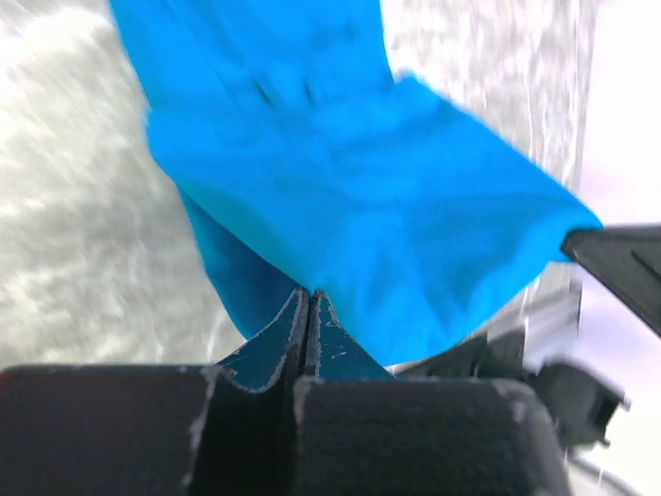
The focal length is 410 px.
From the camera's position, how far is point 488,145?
27.5cm

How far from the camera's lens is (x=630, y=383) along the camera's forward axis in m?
0.649

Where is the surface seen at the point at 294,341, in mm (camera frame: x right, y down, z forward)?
(-8, 21, 95)

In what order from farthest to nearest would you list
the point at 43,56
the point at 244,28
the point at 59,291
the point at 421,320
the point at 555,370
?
the point at 555,370 → the point at 244,28 → the point at 59,291 → the point at 43,56 → the point at 421,320

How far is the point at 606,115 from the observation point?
1.971 feet

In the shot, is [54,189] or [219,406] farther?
[54,189]

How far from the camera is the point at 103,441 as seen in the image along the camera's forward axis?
0.099 feet

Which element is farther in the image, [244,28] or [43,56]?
[244,28]

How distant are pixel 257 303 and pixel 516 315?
0.465 m

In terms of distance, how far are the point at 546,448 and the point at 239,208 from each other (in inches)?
8.18

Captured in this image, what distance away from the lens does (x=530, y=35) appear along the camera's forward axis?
1.573 feet

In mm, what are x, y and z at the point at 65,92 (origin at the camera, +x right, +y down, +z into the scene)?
(-149, -89, 226)

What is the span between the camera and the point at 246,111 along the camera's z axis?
0.907 ft

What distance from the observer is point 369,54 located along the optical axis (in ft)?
1.092

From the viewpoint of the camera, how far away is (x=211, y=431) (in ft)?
0.125

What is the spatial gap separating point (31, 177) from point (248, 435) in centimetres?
24.1

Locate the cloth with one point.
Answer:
(351, 195)

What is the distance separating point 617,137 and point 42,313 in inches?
28.65
